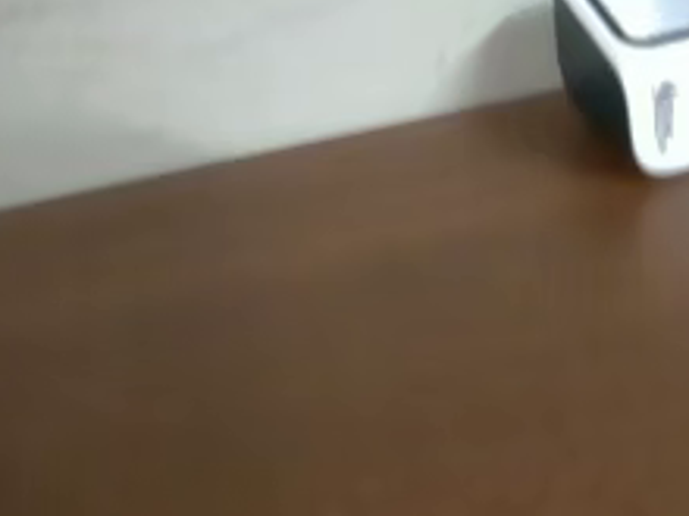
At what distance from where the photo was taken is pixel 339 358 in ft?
1.45

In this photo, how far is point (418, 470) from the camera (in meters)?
0.37

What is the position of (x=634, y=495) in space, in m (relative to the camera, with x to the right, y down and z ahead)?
(0.097, 0.080, 0.347)

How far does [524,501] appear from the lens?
352mm

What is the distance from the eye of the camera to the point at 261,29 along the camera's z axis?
0.61 meters

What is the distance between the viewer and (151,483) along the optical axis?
0.39 metres

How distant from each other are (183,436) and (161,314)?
98mm

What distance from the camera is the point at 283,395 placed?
422 millimetres

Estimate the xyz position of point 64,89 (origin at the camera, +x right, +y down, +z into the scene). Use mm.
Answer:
(-169, -102, 607)

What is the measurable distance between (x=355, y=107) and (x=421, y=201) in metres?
0.12

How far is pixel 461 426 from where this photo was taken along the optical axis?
0.39 meters

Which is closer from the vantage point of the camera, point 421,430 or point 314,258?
point 421,430

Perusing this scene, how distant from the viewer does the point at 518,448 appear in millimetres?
375

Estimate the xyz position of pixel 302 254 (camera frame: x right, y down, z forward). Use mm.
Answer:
(-22, -2, 521)

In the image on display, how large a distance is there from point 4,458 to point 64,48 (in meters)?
0.28

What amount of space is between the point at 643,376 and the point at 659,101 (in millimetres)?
172

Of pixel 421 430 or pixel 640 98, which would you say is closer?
pixel 421 430

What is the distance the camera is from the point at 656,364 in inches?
15.91

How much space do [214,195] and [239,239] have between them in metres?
0.07

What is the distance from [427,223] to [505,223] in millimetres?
41
